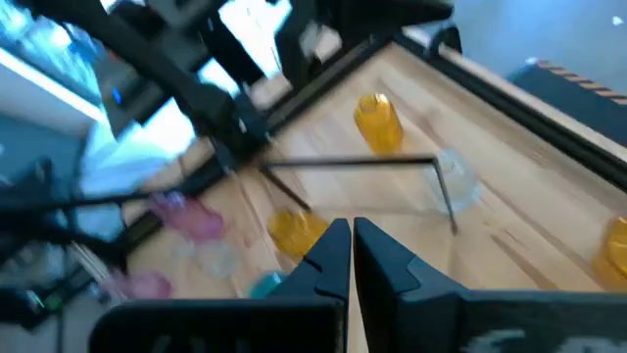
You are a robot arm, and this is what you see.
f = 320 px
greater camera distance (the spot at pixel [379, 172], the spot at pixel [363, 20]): spot at pixel [379, 172]
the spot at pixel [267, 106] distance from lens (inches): 27.3
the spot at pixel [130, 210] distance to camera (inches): 29.5
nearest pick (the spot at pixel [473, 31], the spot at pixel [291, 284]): spot at pixel [291, 284]
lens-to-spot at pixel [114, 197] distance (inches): 23.2
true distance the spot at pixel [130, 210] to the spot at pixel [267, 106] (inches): 16.1
